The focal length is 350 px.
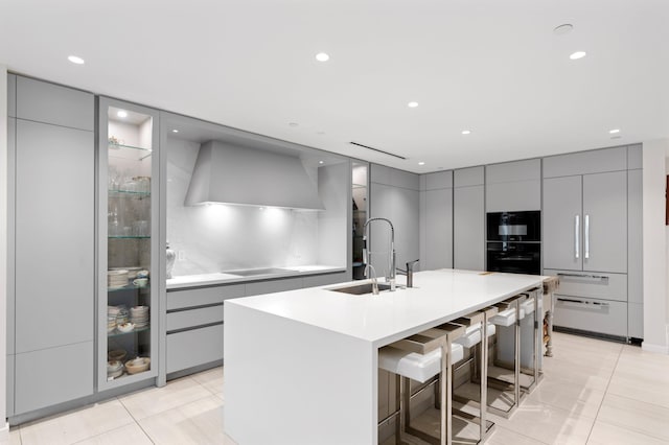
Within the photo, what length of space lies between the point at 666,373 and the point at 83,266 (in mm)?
5323

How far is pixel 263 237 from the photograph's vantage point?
470cm

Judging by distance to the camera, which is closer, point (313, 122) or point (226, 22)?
point (226, 22)

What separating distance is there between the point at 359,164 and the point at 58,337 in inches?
154

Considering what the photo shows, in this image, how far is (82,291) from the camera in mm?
2684

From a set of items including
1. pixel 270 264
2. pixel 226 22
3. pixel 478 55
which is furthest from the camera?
pixel 270 264

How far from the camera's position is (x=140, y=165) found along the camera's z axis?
311 cm

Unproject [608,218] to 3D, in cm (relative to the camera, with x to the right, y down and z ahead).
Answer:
(344, -5, 442)

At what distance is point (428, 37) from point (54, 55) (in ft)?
7.43

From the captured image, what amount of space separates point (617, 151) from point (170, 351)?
5.53 metres

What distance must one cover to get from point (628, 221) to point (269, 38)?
470 centimetres

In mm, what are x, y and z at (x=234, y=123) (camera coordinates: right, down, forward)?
(-998, -987, 3521)

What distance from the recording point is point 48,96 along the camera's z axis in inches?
100

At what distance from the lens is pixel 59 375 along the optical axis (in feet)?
8.45

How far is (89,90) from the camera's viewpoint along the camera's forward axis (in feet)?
8.84

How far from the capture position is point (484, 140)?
4117 mm

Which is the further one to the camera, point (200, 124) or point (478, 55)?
point (200, 124)

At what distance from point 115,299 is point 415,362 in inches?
101

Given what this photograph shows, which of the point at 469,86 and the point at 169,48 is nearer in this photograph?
the point at 169,48

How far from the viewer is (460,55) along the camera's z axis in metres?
2.15

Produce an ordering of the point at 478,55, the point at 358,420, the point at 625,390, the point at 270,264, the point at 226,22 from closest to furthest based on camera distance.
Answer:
1. the point at 358,420
2. the point at 226,22
3. the point at 478,55
4. the point at 625,390
5. the point at 270,264

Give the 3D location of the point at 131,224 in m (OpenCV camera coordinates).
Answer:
(-1.75, 0.01, 3.04)

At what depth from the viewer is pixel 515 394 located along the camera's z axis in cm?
275
